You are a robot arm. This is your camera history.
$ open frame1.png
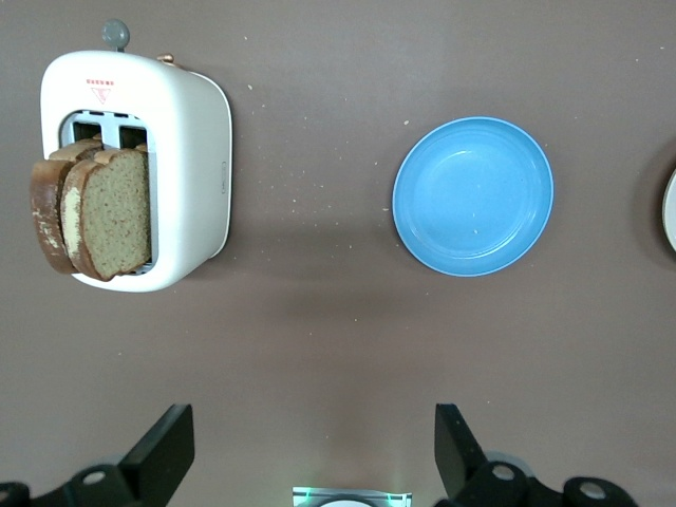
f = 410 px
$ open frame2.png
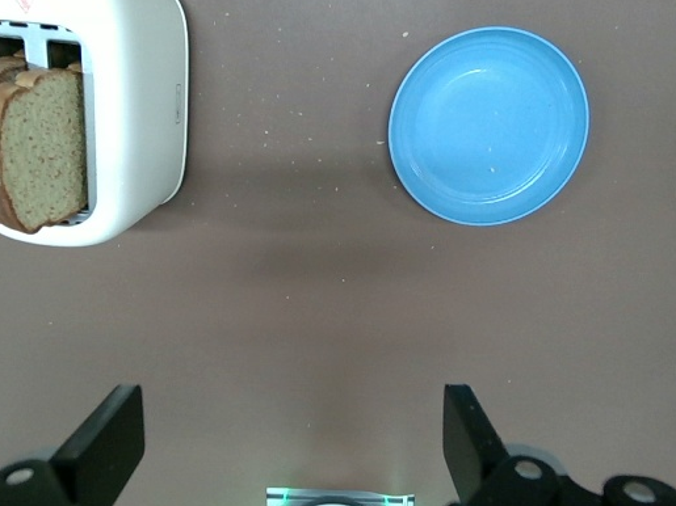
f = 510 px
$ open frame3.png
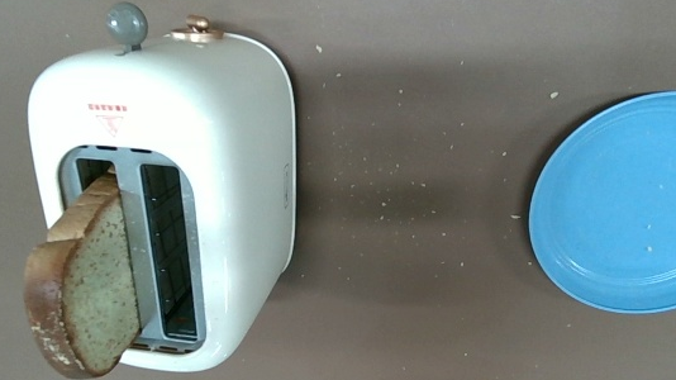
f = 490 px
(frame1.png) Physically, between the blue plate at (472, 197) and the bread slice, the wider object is the blue plate.
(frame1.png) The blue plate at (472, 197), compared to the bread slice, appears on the right side in the image.
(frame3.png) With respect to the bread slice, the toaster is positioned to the right in the frame.
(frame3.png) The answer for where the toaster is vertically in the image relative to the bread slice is up.
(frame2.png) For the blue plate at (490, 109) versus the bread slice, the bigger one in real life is the blue plate.
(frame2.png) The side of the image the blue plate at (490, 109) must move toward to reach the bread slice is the left.
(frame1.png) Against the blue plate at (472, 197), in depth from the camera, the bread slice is closer.
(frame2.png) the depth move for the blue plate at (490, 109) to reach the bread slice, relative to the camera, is closer
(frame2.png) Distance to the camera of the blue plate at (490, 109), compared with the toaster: farther.
